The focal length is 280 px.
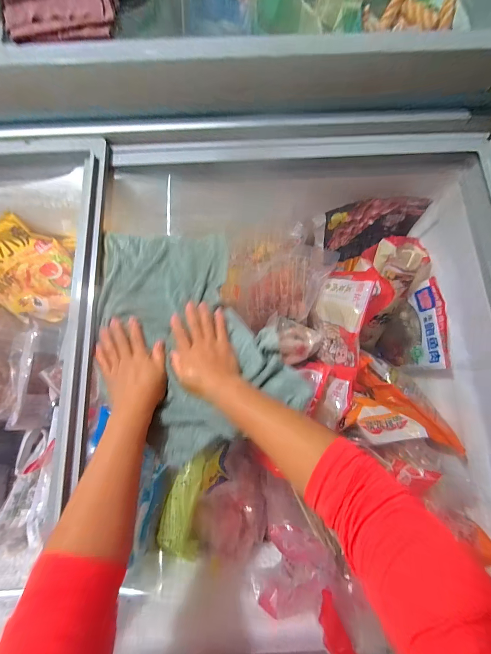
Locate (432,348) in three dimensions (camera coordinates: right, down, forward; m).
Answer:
(0.423, 0.048, 0.631)

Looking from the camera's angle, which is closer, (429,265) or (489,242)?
(489,242)

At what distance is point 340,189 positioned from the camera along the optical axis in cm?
70.0

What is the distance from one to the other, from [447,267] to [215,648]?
32.96 inches

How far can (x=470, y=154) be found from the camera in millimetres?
568

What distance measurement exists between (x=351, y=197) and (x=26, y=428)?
983mm

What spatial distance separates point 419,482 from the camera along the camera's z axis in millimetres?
486

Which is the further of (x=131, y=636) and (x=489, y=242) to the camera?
(x=489, y=242)

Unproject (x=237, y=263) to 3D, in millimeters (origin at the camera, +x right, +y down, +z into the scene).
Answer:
(-18, -147, 645)

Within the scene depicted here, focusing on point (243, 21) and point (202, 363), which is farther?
point (243, 21)

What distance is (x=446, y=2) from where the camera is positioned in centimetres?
54.3

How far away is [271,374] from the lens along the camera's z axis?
1.440ft

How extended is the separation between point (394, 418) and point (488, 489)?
0.259 metres

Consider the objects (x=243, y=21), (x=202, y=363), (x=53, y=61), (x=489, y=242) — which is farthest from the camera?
(x=243, y=21)

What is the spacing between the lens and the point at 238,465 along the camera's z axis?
595mm

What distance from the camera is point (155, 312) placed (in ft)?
1.569

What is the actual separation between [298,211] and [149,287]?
426 mm

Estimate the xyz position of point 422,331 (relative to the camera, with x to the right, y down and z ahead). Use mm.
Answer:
(417, 11, 659)

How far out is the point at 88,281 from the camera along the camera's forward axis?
1.578 feet

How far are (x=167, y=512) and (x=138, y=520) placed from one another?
62mm

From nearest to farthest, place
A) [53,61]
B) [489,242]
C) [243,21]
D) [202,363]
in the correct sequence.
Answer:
[202,363] → [53,61] → [489,242] → [243,21]

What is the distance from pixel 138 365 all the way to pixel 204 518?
1.157 ft

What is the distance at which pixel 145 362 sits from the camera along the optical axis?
445mm
